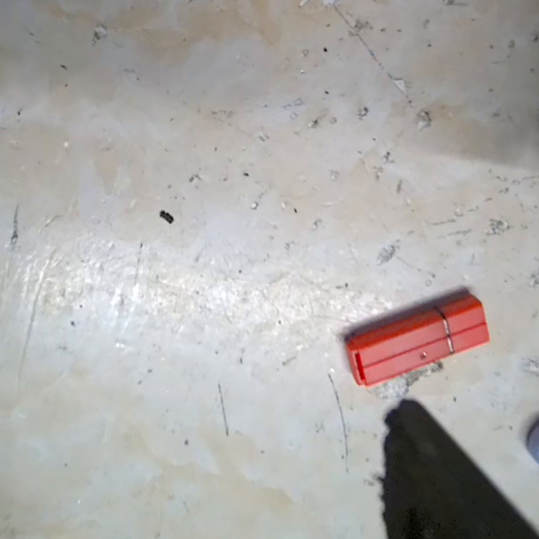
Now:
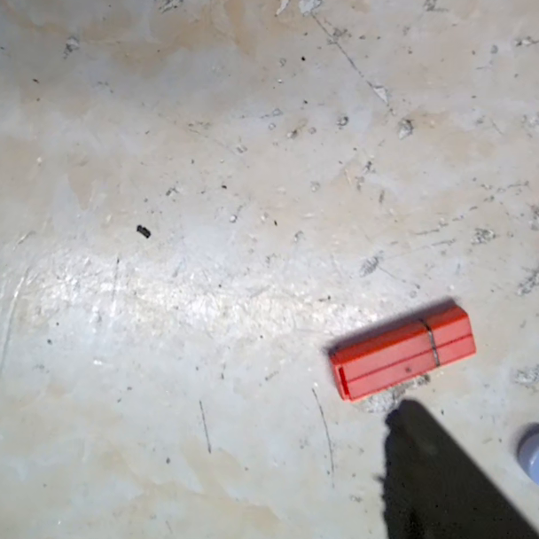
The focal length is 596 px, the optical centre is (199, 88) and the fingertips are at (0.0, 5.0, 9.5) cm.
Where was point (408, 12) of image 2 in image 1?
[428, 6]
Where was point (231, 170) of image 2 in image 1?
[253, 158]
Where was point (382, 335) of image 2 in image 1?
[398, 322]
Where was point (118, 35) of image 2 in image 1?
[145, 23]
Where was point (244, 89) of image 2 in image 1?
[267, 79]
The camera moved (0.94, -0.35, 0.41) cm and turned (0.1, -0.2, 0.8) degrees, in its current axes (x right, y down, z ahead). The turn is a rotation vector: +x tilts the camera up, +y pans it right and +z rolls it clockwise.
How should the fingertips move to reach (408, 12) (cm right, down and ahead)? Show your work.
Match in image 1: (428, 6)
Lens distortion: small
Corrected for the turn = (428, 6) rotated by (-0.1, 0.2, -0.8) degrees = (429, 4)
Parallax in x = 429 − 408 = 21 px
Pixels from centre = 429 − 199 = 230 px
Depth = (focal length × move right − pixels from centre × move ahead) ÷ parallax = (596 × 0.94 − 230 × 0.41) ÷ 21 = (560.24 − 94.3) ÷ 21 = 465.94 ÷ 21 = 22.2 cm
Right of the camera = (x − centre x) × depth ÷ focal length = (408 − 199) × 22.2 ÷ 596 = 7.8 cm
Down from the camera = (y − centre y) × depth ÷ focal length = (12 − 88) × 22.2 ÷ 596 = -2.8 cm
Offset = (right, down, depth) − fingertips = (7.8, -2.8, 22.2) − (0.0, 5.0, 9.5) = (7.8, -7.8, 12.7) cm
Is that point where the fingertips would close? no
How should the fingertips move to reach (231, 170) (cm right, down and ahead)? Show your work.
Match in image 1: (253, 158)
Lens distortion: small
Corrected for the turn = (253, 158) rotated by (-0.1, 0.2, -0.8) degrees = (256, 158)
Parallax in x = 256 − 231 = 25 px
Pixels from centre = 256 − 199 = 57 px
Depth = (focal length × move right − pixels from centre × move ahead) ÷ parallax = (596 × 0.94 − 57 × 0.41) ÷ 25 = (560.24 − 23.37) ÷ 25 = 536.87 ÷ 25 = 21.5 cm
Right of the camera ≈ 1.2 cm
Down from the camera ≈ 2.8 cm
Offset = (right, down, depth) − fingertips = (1.2, 2.8, 21.5) − (0.0, 5.0, 9.5) = (1.2, -2.2, 12.0) cm
Is that point where the fingertips would close? no
